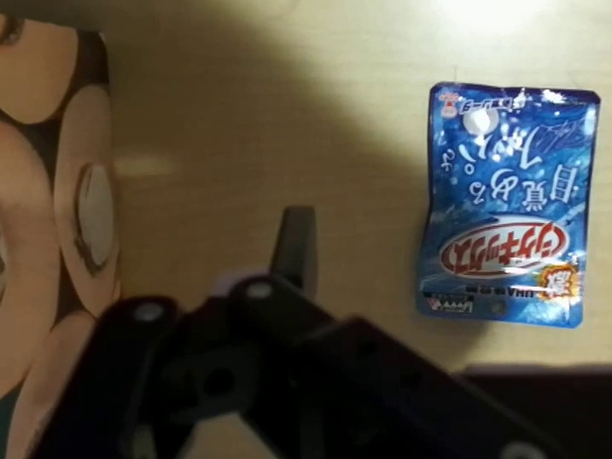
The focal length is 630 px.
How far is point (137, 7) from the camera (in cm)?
31.0
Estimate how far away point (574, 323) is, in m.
0.319
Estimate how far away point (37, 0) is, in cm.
31.0
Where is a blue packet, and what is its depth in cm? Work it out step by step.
Position in the image: (510, 133)
Endpoints: (498, 320), (515, 88)
Size in the image = sqrt((515 - 498)**2 + (320 - 88)**2) = 233 px
Real size ~ 11.9 cm
Distance = focal length * real size / size in the image = 630 * 11.9 / 233 = 32.2 cm
